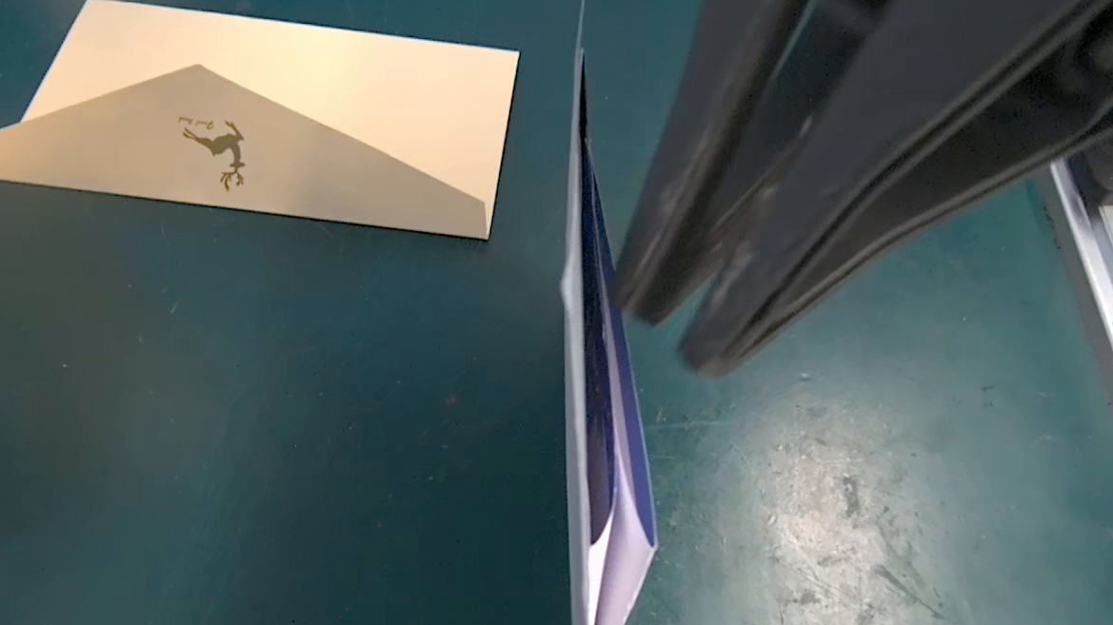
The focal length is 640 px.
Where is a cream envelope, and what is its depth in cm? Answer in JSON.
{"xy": [216, 109], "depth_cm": 25.7}
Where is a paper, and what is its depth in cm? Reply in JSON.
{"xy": [604, 541], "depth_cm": 11.8}
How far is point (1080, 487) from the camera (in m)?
0.260
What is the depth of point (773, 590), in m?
0.233
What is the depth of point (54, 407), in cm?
23.7
